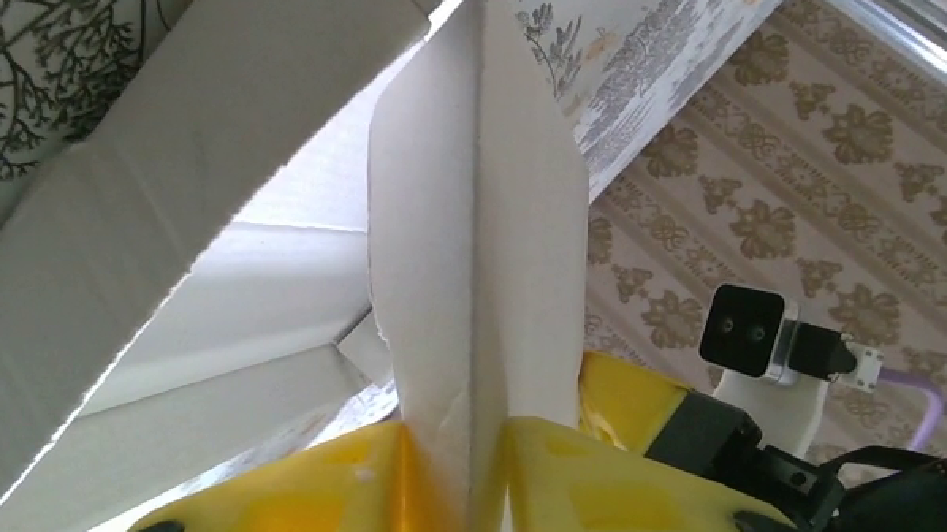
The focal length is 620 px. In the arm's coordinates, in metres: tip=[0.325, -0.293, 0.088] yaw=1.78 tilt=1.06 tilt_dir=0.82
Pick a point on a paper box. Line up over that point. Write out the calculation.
Paper box: pixel (227, 214)
Where the gripper would land: (170, 160)
Offset right in the picture ~ 0.001 m
Offset up in the picture ~ 0.025 m (measured parallel to the ground, though from here the point appears below the landing spot)
Picture right, in the arm's axes = (cos(yaw), sin(yaw)) = (cos(1.78), sin(1.78)) = (-0.208, 0.978)
Picture up, in the arm's axes = (-sin(yaw), cos(yaw)) = (-0.978, -0.208)
Move = offset right * picture right + offset up * picture up = 0.001 * (-0.208, 0.978) + 0.025 * (-0.978, -0.208) = (-0.025, -0.004) m
Target = tip + move = (0.325, -0.293) + (-0.025, -0.004) = (0.300, -0.297) m
Distance to move = sqrt((-0.025)**2 + (-0.004)**2) = 0.025 m
Lined up before moving (within 0.02 m)? 0.025 >= 0.02, so no
